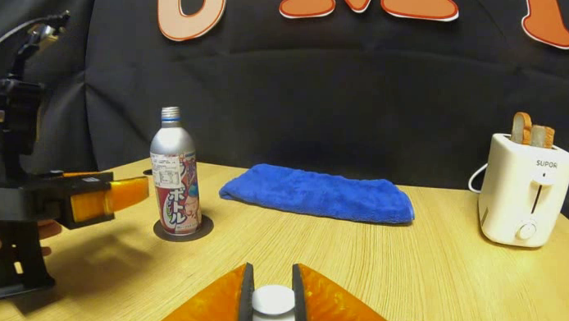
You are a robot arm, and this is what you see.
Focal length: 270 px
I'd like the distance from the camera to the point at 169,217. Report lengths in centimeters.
30.4 cm from the camera.
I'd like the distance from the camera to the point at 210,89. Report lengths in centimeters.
56.0 cm from the camera.
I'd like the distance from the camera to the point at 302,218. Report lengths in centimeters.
37.5 cm from the camera.
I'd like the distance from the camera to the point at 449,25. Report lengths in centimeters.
31.7 cm from the camera.
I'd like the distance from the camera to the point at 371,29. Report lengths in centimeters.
38.2 cm from the camera.
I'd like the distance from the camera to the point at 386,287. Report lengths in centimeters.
22.0 cm from the camera.
